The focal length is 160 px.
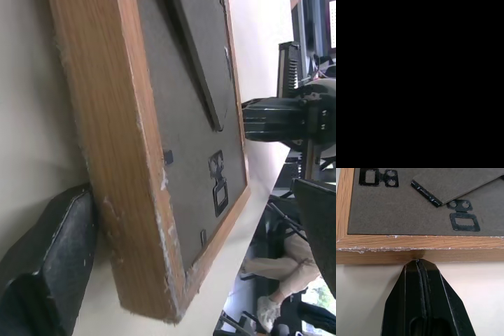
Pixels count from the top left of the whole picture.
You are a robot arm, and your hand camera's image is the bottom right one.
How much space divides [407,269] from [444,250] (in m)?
0.030

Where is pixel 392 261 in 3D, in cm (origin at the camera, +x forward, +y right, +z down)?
(9.6, -1.7, 0.6)

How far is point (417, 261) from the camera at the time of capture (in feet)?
0.275

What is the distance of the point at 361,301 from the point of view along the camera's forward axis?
0.094 metres

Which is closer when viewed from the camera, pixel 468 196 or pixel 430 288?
pixel 430 288

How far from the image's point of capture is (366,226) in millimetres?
88

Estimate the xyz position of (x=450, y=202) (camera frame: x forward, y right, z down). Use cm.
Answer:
(11.6, 2.2, -3.6)

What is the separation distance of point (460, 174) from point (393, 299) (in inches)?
4.45

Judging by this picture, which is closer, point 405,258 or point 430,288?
point 430,288

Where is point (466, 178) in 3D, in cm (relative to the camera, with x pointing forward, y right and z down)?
(12.6, 3.6, -5.8)

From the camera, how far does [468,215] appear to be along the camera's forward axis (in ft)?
0.374

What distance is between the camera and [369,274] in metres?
0.100

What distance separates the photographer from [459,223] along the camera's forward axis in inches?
4.23

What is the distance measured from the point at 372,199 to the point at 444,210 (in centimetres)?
4.9

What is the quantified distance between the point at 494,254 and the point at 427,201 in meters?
0.059

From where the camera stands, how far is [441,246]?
0.093 meters

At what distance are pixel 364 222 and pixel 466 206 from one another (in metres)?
0.075

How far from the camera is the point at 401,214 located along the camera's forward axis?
99 millimetres

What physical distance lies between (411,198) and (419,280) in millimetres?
62

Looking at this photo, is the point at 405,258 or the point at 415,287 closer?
the point at 415,287

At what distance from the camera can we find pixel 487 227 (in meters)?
0.112
